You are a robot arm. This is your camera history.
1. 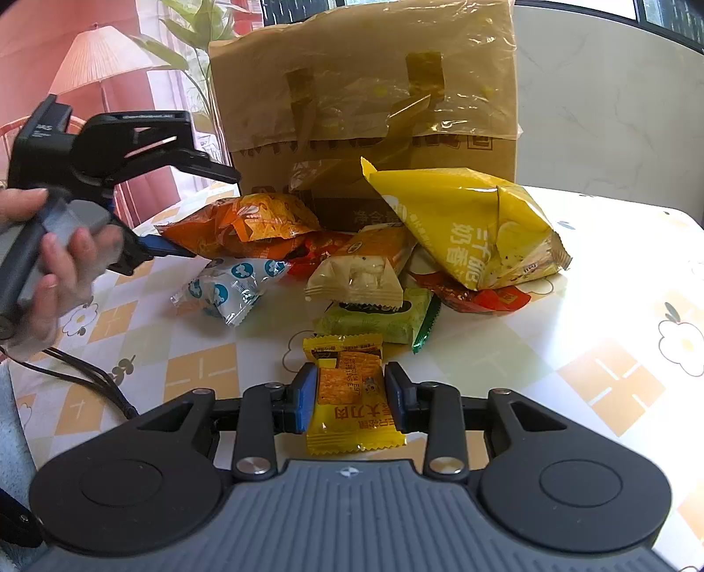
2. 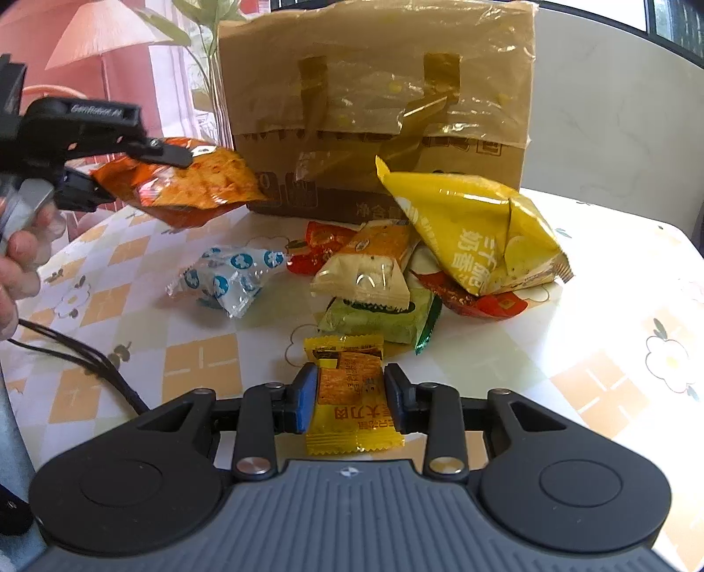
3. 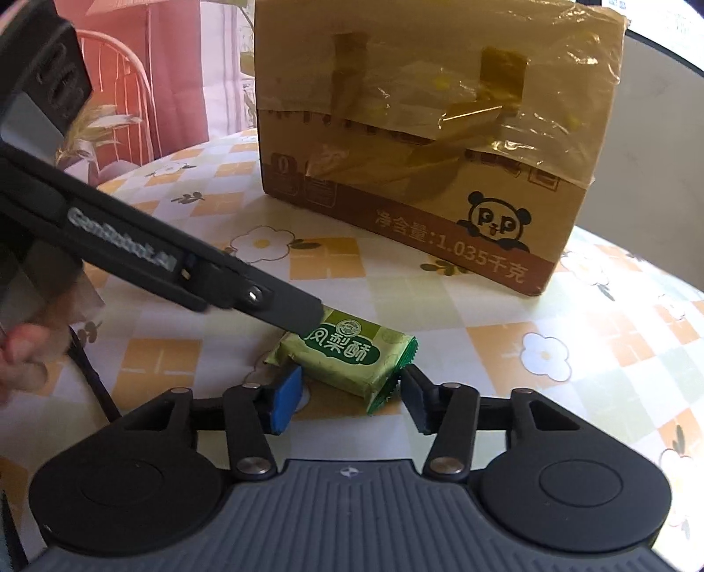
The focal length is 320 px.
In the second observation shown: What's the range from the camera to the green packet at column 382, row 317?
I'd estimate 0.189m.
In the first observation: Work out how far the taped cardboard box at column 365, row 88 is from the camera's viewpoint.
The camera is 0.232m from the taped cardboard box at column 365, row 88.
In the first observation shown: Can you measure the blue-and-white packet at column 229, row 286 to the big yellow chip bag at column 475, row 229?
Looks like 0.169m.
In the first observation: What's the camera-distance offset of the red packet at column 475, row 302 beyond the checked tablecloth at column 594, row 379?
Something like 0.053m.
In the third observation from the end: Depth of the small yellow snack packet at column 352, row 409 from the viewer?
That's 0.124m.
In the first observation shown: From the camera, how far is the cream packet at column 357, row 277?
About 0.182m.
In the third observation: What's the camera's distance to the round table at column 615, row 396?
Its depth is about 0.152m.
